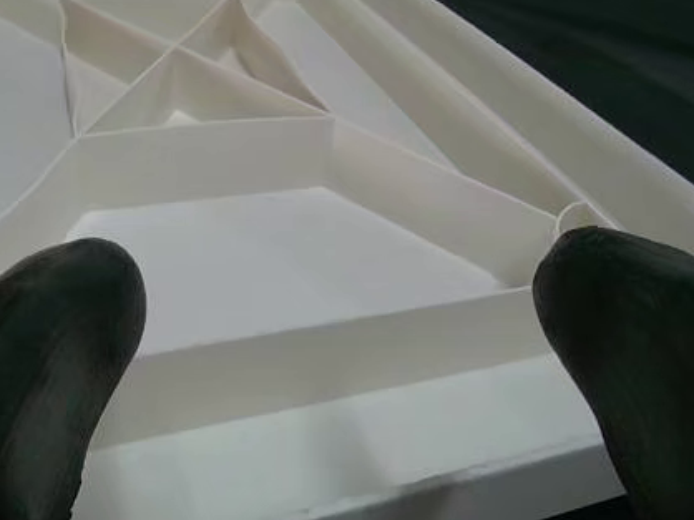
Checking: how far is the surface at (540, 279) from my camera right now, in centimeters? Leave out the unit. 10.5
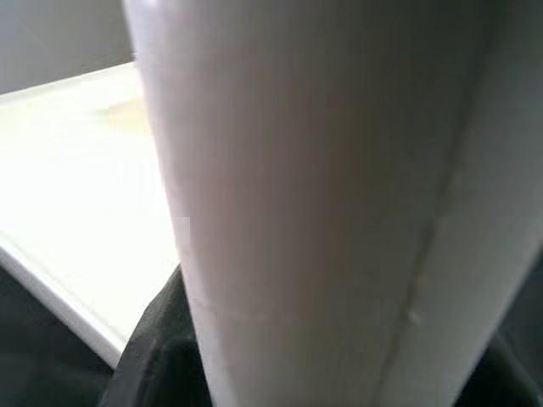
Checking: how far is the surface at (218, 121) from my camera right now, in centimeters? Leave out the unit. 5.2
